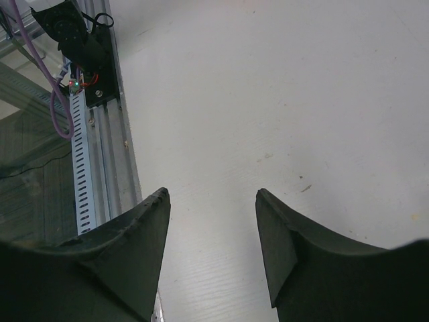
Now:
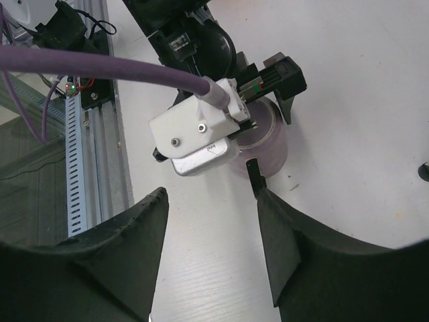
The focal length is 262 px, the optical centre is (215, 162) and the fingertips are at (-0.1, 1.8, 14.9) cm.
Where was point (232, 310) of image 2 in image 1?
[245, 311]
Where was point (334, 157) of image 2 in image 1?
[346, 158]
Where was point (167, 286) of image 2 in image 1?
[179, 288]
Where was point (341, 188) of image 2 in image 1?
[354, 189]
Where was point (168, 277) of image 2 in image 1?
[180, 278]
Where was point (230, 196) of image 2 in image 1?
[239, 197]
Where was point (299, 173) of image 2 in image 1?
[311, 174]
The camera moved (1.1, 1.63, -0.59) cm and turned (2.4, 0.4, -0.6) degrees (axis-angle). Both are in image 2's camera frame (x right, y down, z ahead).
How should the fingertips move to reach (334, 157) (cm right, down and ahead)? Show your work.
Match in image 1: (346, 158)
Lens distortion: small
With the camera's turn undone = (346, 158) rotated by (-2.4, -0.4, 0.6) degrees = (344, 170)
Parallax in y = 170 - 157 = 13 px
Pixels from centre = 170 - 162 = 8 px
Depth = (focal length * move down - pixels from centre * move ahead) / parallax = (262 * 1.63 - 8 * (-0.59)) / 13 = (427.06 - (-4.72)) / 13 = 431.78 / 13 = 33.2 cm
Right of the camera = (x - centre x) * depth / focal length = (334 - 215) * 33.2 / 262 = 15.1 cm
Down from the camera = (y - centre y) * depth / focal length = (157 - 162) * 33.2 / 262 = -0.6 cm
Offset = (right, down, depth) - fingertips = (15.1, -0.6, 33.2) - (-0.1, 1.8, 14.9) = (15.2, -2.4, 18.3) cm
Would closing now pinch that exact spot? no
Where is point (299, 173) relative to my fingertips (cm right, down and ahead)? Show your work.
Match in image 1: (311, 174)
Lens distortion: small
With the camera's turn undone = (311, 174) rotated by (-2.4, -0.4, 0.6) degrees = (309, 186)
Parallax in y = 186 - 173 = 13 px
Pixels from centre = 186 - 162 = 24 px
Depth = (focal length * move down - pixels from centre * move ahead) / parallax = (262 * 1.63 - 24 * (-0.59)) / 13 = (427.06 - (-14.16)) / 13 = 441.22 / 13 = 33.9 cm
Right of the camera = (x - centre x) * depth / focal length = (299 - 215) * 33.9 / 262 = 10.9 cm
Down from the camera = (y - centre y) * depth / focal length = (173 - 162) * 33.9 / 262 = 1.4 cm
Offset = (right, down, depth) - fingertips = (10.9, 1.4, 33.9) - (-0.1, 1.8, 14.9) = (11.0, -0.4, 19.0) cm
Would closing now pinch that exact spot? no
